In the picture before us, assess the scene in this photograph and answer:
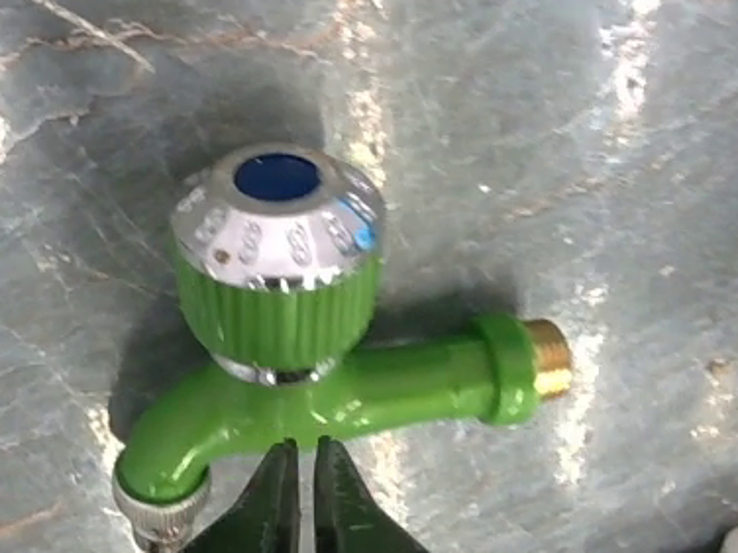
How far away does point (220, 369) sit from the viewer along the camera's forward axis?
0.16 meters

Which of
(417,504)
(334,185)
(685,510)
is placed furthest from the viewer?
(685,510)

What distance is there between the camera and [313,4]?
0.14 metres

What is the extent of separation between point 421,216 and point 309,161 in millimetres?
40

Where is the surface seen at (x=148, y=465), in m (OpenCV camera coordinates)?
(-0.048, 0.041, 0.161)

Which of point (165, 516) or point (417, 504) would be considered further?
point (417, 504)

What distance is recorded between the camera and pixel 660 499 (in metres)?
0.27

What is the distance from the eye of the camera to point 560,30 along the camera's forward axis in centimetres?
15.8

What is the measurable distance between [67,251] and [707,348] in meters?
0.18

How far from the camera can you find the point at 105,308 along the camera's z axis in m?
0.16

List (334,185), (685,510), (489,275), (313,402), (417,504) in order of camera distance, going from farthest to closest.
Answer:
(685,510)
(417,504)
(489,275)
(313,402)
(334,185)

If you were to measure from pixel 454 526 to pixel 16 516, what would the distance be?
0.13 m

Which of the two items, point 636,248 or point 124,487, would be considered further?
point 636,248

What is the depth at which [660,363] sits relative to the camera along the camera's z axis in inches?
8.84

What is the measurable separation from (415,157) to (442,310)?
0.139 feet

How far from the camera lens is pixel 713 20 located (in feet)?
0.55

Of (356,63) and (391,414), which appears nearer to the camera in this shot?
(356,63)

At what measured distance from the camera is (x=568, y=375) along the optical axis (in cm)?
18.1

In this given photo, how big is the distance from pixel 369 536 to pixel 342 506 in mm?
11

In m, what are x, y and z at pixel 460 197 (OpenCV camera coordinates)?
(0.020, -0.017, 0.173)

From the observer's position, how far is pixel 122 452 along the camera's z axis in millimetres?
166

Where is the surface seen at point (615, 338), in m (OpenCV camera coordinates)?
(0.067, 0.017, 0.213)

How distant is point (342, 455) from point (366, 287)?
0.03 meters
